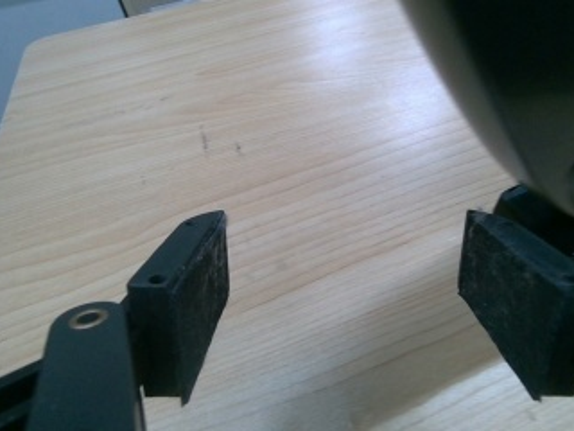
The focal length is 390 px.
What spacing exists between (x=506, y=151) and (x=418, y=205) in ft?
0.306

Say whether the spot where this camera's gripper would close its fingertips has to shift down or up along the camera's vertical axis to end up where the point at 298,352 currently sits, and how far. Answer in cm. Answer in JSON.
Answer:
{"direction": "down", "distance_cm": 5.0}

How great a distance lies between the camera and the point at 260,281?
0.623 ft

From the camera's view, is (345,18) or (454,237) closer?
(454,237)

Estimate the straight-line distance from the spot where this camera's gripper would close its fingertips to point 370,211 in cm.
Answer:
10.3

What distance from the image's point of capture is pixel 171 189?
24.4 centimetres

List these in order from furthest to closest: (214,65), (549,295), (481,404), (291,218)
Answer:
(214,65)
(291,218)
(481,404)
(549,295)

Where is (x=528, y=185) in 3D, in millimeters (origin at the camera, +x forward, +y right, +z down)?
(129, 83, -10)

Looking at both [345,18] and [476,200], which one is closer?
[476,200]

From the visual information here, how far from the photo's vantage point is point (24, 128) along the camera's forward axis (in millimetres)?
316

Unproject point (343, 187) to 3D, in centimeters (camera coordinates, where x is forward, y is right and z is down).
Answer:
(22.6, 3.3, -1.6)

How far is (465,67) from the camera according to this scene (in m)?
0.093

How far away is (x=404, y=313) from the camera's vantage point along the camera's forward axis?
16.9 cm

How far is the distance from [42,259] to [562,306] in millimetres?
239

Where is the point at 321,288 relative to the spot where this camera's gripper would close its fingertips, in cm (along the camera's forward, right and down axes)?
(7.0, 0.1, 2.7)

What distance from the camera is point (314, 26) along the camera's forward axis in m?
0.377

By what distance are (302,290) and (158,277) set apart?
0.116 m

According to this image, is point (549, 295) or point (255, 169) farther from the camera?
point (255, 169)

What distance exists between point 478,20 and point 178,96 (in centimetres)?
27.6

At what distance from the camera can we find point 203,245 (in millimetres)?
89

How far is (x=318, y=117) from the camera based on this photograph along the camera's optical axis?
0.275m

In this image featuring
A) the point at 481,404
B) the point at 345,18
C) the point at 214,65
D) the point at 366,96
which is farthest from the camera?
the point at 345,18

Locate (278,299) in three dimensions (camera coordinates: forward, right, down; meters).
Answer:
(0.182, -0.004, 0.039)

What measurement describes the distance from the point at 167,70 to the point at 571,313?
358 millimetres

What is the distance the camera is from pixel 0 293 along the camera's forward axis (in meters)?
0.208

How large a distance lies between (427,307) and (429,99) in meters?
0.166

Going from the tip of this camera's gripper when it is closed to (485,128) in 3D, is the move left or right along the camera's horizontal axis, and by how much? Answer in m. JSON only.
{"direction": "right", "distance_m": 0.045}
